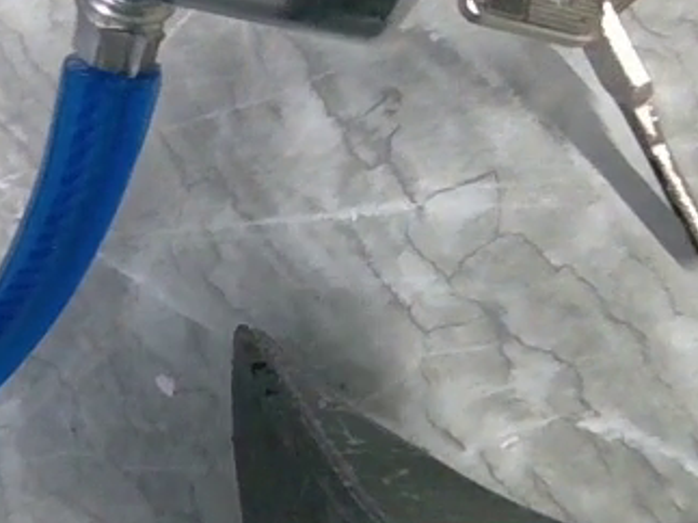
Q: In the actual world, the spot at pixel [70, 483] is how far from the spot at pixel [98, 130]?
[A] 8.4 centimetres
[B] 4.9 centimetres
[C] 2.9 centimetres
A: A
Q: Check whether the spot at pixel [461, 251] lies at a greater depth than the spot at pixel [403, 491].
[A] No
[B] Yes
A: B
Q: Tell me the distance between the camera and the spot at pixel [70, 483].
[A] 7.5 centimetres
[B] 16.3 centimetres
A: B
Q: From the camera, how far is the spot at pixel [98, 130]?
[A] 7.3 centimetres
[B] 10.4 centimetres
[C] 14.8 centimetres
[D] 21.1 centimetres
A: B
